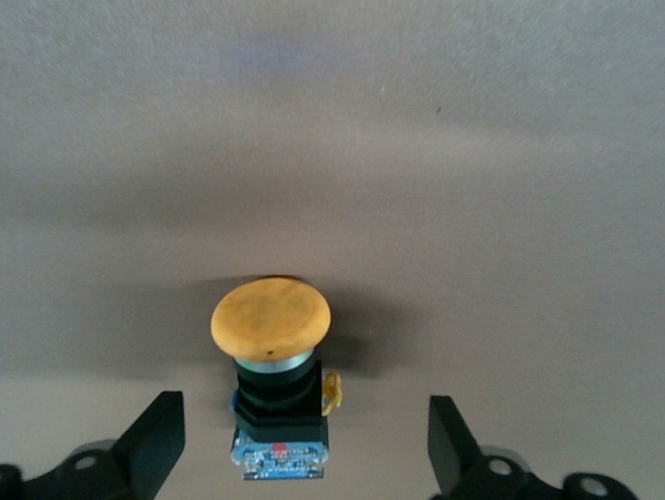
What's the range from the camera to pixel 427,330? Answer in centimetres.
Close to 16.8 cm.
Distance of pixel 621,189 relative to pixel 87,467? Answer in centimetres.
It comes to 17.5 cm.
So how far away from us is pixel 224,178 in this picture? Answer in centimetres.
Depth: 13.8 cm.
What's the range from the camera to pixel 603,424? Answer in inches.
Approximately 7.8 in.
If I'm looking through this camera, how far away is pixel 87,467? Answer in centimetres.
About 10.2 cm.
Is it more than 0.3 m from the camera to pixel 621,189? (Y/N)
N
